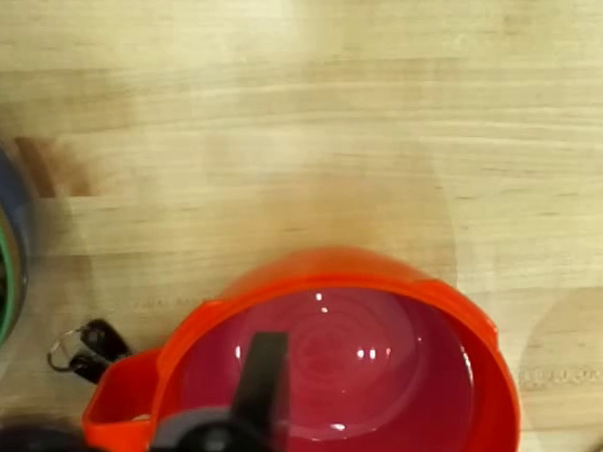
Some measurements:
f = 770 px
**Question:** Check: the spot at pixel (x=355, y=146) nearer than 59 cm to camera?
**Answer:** yes

